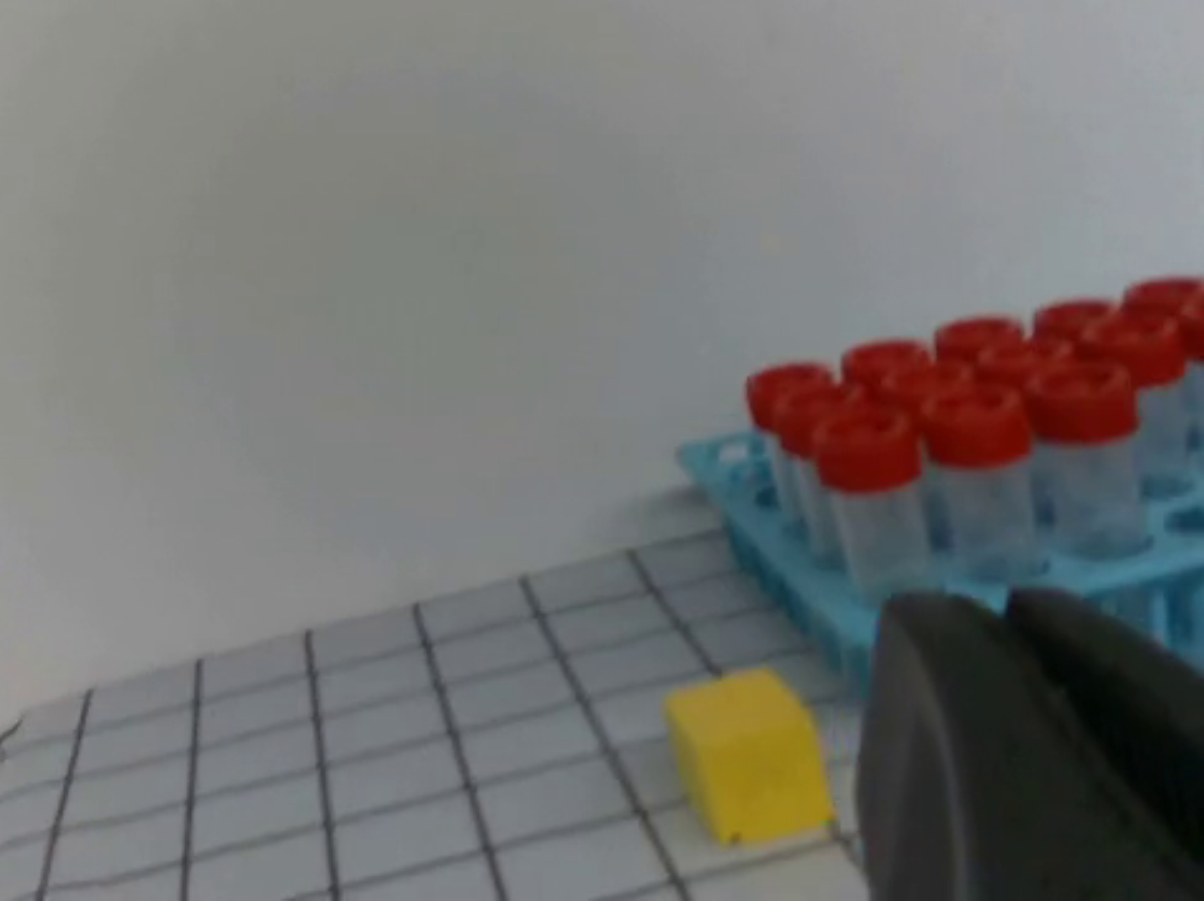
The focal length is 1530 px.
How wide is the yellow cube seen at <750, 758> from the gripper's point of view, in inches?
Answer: 1.8 inches
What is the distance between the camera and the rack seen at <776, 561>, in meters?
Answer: 0.538 meters
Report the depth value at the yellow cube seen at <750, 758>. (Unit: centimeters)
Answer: 45.9 centimeters
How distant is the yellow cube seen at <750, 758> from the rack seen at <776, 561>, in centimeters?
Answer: 9.5 centimeters
